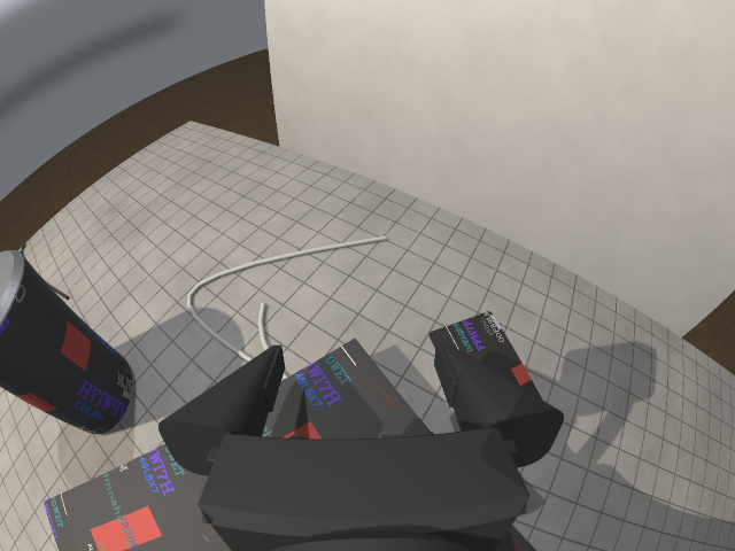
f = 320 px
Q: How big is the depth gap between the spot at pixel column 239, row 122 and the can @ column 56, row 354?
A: 230.1 cm
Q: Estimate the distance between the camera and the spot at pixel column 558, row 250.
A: 46.4 cm
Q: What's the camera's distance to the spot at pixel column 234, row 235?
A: 26.8 cm
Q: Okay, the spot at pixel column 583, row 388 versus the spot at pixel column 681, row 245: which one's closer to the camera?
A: the spot at pixel column 583, row 388
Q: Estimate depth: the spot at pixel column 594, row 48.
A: 24.4 cm
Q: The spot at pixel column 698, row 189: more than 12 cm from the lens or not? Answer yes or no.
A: yes
